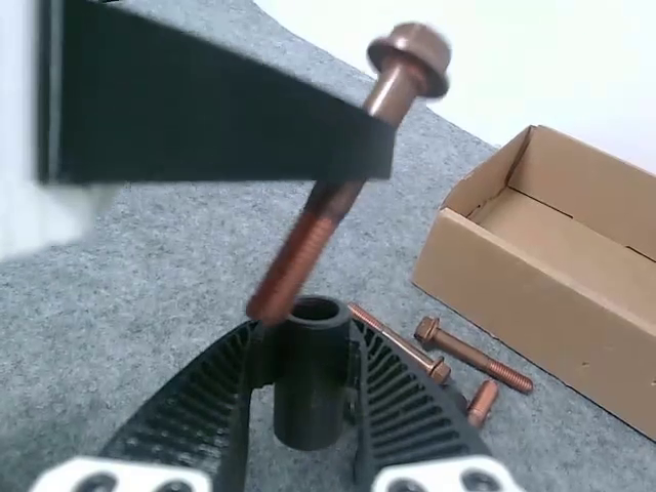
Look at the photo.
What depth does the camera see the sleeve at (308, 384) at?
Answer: Approximately 11.6 cm
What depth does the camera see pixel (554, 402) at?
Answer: Approximately 28.2 cm
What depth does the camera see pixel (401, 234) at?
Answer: Approximately 37.0 cm
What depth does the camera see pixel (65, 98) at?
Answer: Approximately 5.7 cm
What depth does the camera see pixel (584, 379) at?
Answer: Approximately 27.7 cm
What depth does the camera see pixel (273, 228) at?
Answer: Approximately 34.8 cm
